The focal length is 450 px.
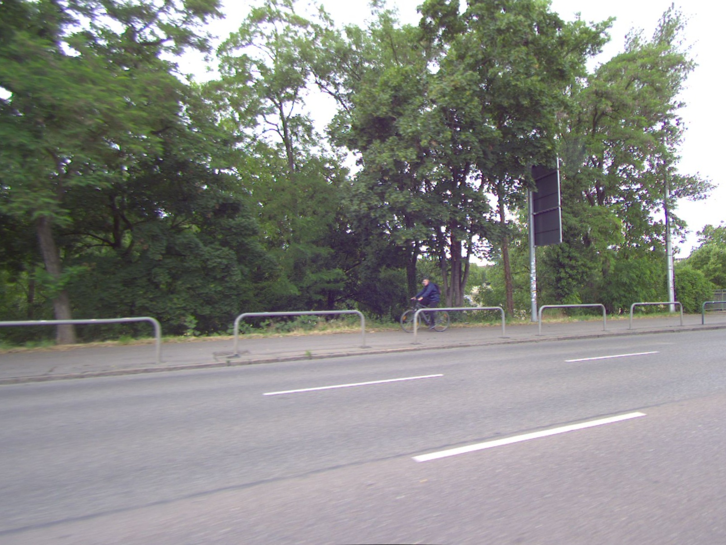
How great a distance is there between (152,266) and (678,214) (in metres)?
24.0

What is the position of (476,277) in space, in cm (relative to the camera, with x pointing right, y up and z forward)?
(666, -29, 2582)

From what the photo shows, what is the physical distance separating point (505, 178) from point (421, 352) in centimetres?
871

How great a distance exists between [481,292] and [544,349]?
18.1 meters

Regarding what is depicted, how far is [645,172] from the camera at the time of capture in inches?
838

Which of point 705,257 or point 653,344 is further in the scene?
point 705,257

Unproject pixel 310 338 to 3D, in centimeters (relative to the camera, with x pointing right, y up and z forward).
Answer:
(-134, -164, 1169)

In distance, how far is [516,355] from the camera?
904 centimetres

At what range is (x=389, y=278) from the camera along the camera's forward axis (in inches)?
1361

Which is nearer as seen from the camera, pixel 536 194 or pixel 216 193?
pixel 536 194

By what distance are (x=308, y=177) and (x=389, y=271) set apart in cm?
1846

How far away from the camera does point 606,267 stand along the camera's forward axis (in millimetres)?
19980

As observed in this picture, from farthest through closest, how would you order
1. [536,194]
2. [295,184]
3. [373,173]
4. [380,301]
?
1. [380,301]
2. [295,184]
3. [536,194]
4. [373,173]

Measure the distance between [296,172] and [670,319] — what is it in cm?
1670

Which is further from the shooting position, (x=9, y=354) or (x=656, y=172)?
(x=656, y=172)

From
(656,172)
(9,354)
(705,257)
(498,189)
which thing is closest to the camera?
(9,354)

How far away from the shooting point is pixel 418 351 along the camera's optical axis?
10.2 meters

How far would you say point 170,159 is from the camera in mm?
14761

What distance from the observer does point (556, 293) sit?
20717 millimetres

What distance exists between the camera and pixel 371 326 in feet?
47.3

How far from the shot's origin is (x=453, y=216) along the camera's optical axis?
14985 millimetres

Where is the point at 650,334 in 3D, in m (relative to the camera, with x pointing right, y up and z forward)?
(8.54, -1.77, 12.67)

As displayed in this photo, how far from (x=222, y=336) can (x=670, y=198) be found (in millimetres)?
22957
